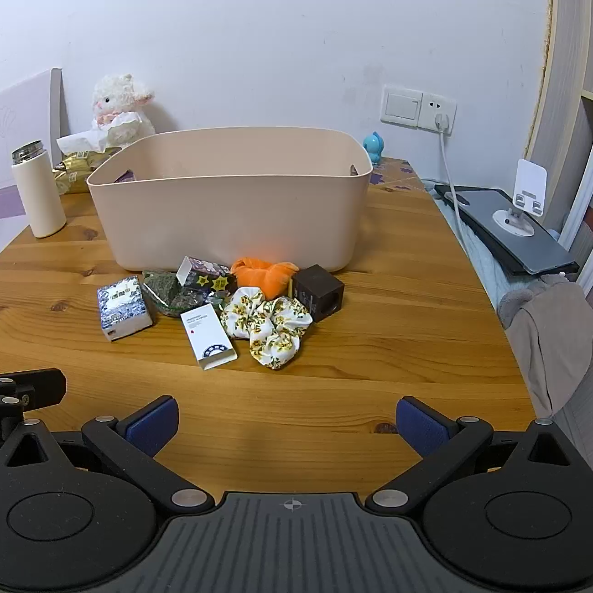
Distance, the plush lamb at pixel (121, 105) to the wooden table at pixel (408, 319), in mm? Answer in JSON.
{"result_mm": 699}

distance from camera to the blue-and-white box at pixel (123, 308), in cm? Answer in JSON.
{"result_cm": 29.7}

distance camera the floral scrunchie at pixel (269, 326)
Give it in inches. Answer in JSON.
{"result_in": 11.1}

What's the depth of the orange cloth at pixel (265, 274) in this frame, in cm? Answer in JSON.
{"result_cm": 32.4}

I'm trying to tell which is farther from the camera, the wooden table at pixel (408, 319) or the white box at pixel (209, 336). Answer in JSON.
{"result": "wooden table"}

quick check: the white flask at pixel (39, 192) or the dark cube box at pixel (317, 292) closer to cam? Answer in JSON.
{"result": "dark cube box"}

